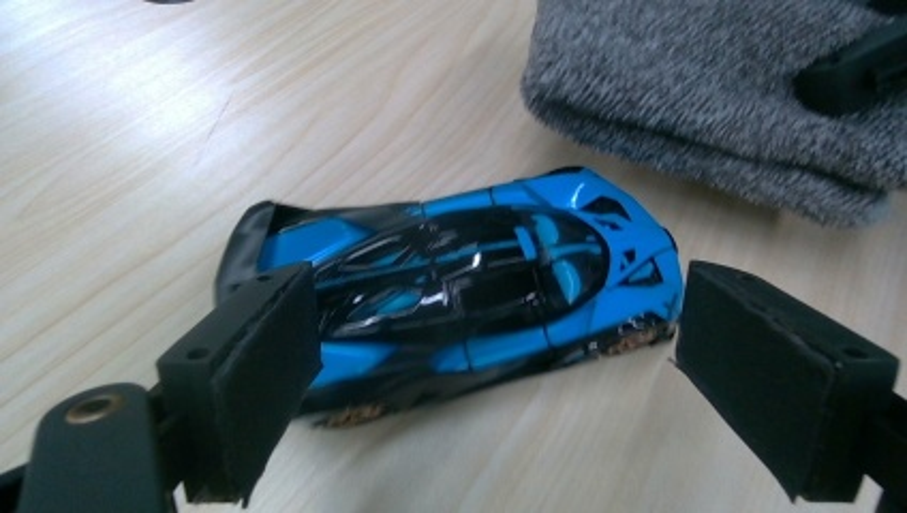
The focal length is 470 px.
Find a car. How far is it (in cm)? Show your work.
Position in the image: (493, 283)
Opposite edges: (439, 199), (461, 395)
Span in the image = sqrt((461 - 439)^2 + (395 - 199)^2) = 197 px
Physical span ≈ 6.3 cm
Depth = focal length * physical span / span in the image = 470 * 6.3 / 197 = 15.0 cm
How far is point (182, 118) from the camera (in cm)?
20.5
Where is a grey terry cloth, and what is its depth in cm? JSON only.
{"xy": [659, 75], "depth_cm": 15.4}
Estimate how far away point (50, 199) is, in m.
0.179
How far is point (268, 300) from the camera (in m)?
0.082
